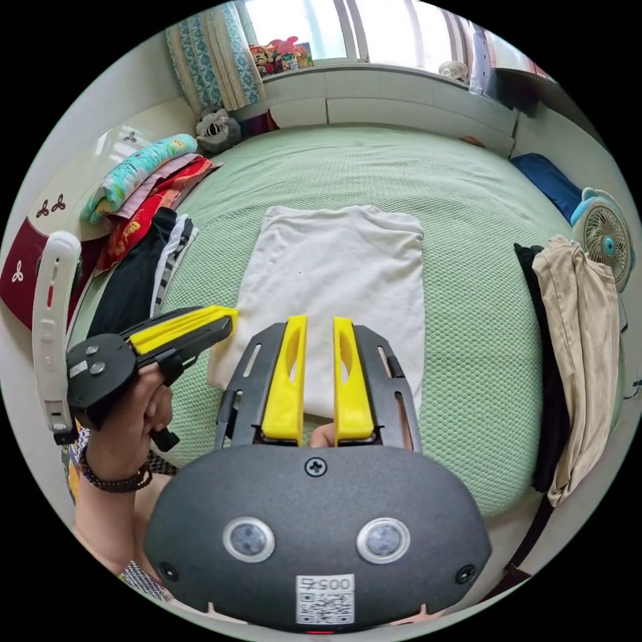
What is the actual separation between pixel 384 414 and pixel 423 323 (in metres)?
0.185

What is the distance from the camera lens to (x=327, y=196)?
341 millimetres

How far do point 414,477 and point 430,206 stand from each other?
42.9 centimetres

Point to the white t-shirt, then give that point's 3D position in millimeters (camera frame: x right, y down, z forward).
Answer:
(341, 281), at (24, -60, 252)

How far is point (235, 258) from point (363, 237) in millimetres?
223

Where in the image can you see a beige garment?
[582, 334]

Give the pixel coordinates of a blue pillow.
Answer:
(548, 180)

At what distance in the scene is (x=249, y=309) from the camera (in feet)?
0.779

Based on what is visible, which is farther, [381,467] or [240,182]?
[240,182]

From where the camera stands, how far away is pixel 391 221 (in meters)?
0.262

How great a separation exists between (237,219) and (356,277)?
12.16 inches

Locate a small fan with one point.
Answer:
[605,237]

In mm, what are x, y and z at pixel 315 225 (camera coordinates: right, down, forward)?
(-14, -163, 284)

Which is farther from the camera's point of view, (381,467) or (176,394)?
(176,394)

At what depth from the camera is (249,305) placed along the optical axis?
0.239m

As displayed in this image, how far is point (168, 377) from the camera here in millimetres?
126

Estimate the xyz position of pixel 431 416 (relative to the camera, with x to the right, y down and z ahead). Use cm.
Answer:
(11.5, 9.9, 16.8)

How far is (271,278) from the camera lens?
256mm

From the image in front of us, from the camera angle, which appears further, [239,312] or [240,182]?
[240,182]

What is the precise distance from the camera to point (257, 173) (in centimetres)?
48.1

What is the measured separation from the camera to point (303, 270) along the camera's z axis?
0.859 feet
